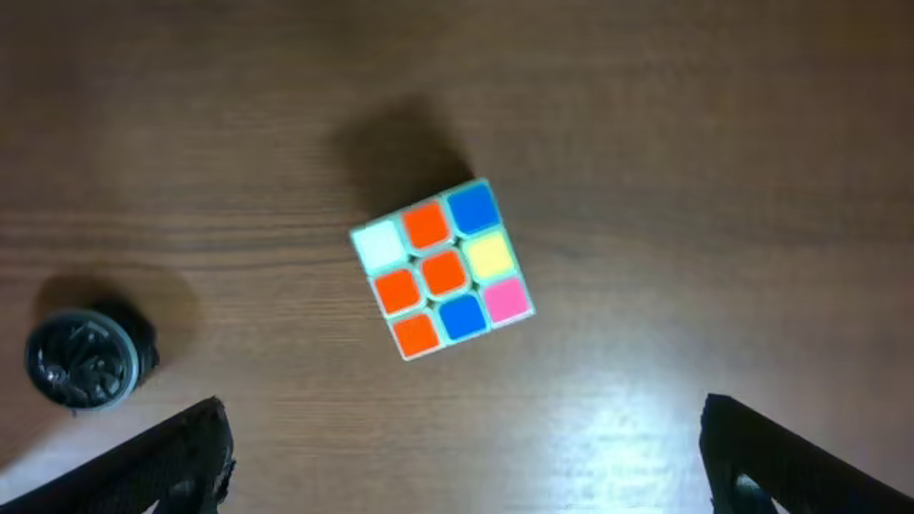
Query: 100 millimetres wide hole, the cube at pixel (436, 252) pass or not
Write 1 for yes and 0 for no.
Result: 1
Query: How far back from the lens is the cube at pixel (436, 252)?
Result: About 17.7 centimetres.
